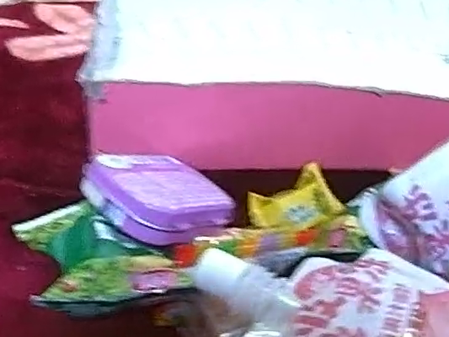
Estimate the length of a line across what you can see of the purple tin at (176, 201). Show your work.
Actual span: about 6.1 cm
Edge pixels: (85, 198), (234, 204)
Apparent span = sqrt((234 - 85)^2 + (204 - 198)^2) = 149 px
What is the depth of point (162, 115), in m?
0.222
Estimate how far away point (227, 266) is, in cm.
16.5
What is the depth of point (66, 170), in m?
0.236
